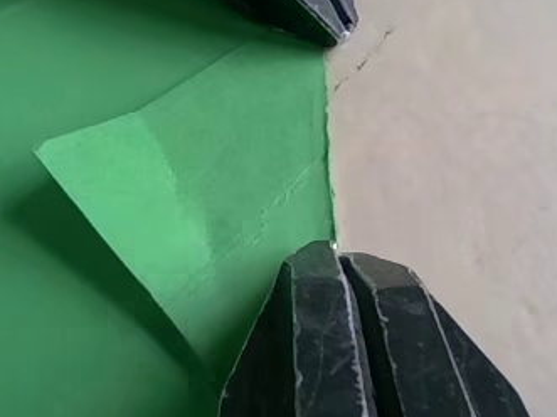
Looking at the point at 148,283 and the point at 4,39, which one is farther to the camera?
the point at 4,39

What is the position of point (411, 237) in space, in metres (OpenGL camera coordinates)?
(0.022, -0.005, -0.110)

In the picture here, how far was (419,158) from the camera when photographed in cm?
11.8

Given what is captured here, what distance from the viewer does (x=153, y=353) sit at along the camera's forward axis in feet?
0.31

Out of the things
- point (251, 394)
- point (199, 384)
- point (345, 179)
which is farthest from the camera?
point (345, 179)

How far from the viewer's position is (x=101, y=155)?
11.1 centimetres

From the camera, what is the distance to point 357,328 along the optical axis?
0.245ft

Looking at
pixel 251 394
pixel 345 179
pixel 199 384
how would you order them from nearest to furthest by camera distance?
pixel 251 394 < pixel 199 384 < pixel 345 179

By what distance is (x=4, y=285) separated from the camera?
101mm

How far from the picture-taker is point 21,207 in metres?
0.11

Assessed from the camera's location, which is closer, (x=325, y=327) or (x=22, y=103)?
(x=325, y=327)

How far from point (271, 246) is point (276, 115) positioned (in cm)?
2.7

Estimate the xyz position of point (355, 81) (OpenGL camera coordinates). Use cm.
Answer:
(1.5, 2.4, -12.4)

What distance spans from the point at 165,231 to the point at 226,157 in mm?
17

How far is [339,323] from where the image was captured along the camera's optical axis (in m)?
0.07

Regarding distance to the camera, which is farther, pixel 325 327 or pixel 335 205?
pixel 335 205

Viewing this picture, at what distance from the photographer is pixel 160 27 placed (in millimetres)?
129

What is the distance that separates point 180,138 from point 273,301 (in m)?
0.04

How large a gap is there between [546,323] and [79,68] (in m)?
0.09

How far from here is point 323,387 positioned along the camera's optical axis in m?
0.06

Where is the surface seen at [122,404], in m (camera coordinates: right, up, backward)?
(-0.022, -0.027, -0.092)

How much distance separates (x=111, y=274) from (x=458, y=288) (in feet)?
0.18
